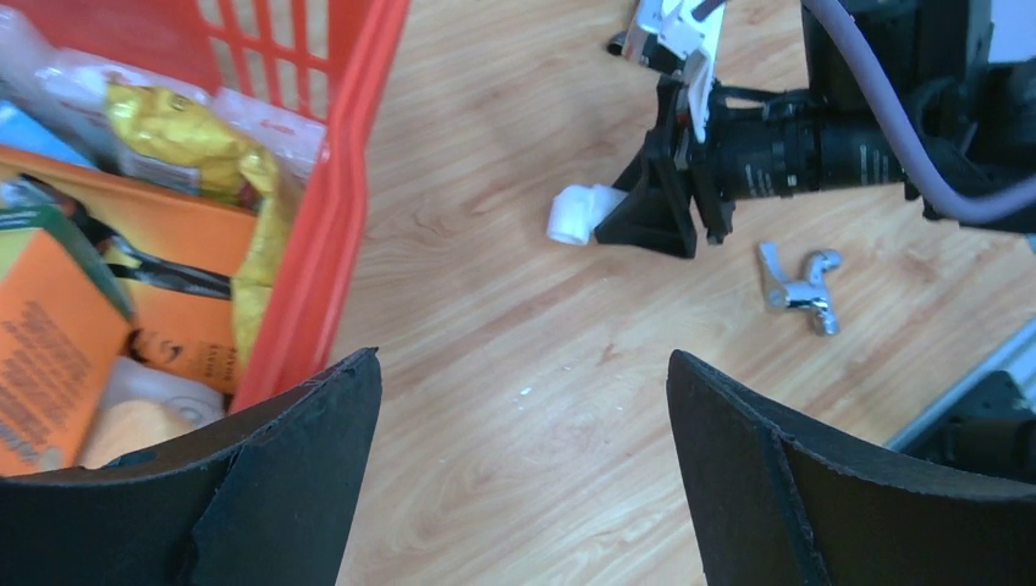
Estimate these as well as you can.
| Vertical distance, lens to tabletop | 403 millimeters |
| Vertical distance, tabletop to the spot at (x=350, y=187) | 241 millimeters |
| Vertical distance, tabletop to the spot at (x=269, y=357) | 239 millimeters |
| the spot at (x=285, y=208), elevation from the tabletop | 141 millimeters |
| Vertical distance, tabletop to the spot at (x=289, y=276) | 236 millimeters |
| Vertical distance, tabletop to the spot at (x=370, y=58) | 241 millimeters |
